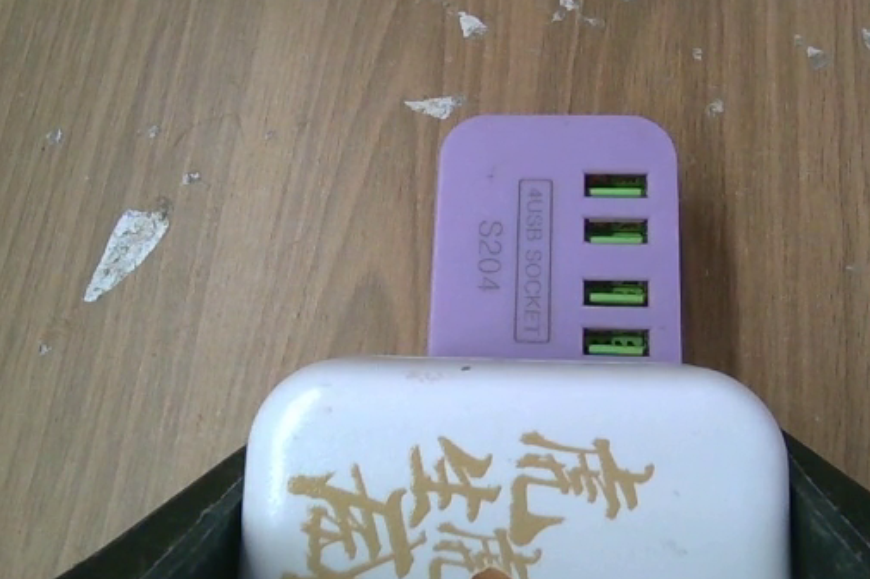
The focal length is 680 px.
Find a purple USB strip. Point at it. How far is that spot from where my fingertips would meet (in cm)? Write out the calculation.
Where the fingertips would meet: at (512, 467), depth ~ 9.6 cm
Purple USB strip: at (534, 242), depth ~ 13.4 cm
Forward = object depth - fingertip depth = 13.4 - 9.6 = 3.8 cm
Right of the fingertips ~ 0.5 cm
Down from the fingertips ~ -3.2 cm
Straight-line distance = sqrt(forward**2 + right**2 + down**2) = sqrt(3.8**2 + 0.5**2 + (-3.2)**2) = 5.0 cm
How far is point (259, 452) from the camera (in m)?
0.07
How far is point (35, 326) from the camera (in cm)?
17.0
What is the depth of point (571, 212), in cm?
13.5
